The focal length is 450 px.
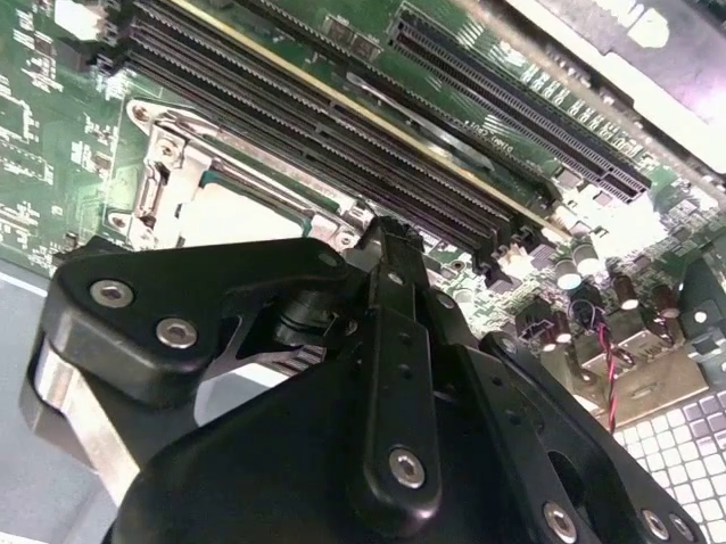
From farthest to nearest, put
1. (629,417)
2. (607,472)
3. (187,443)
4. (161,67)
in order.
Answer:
(629,417), (161,67), (607,472), (187,443)

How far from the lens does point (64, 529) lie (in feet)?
0.562

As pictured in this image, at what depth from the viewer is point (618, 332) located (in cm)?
17.9

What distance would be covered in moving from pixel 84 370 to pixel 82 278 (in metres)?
0.014

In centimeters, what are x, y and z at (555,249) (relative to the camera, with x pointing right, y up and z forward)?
(6.2, 0.7, 14.5)

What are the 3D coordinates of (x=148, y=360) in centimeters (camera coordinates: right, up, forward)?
(-3.1, -1.3, 6.4)

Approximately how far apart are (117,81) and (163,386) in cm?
12.1

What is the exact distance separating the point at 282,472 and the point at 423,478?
19 mm

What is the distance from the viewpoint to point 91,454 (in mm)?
68

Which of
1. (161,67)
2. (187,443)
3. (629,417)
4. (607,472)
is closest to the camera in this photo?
(187,443)

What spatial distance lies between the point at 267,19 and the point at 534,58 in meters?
0.074

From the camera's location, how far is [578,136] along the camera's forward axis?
0.127 meters

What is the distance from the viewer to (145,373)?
0.065m

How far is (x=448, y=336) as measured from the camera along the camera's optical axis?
10.8cm

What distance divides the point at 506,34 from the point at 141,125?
11.9 cm

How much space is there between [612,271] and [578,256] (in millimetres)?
20

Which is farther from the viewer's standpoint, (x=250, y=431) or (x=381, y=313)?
(x=381, y=313)

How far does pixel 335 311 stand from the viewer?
0.365ft

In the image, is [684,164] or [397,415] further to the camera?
[684,164]

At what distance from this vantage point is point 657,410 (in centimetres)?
16.9

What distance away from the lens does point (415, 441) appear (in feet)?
0.222

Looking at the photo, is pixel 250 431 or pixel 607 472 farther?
pixel 607 472

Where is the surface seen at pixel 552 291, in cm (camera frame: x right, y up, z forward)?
(7.7, -0.8, 18.2)
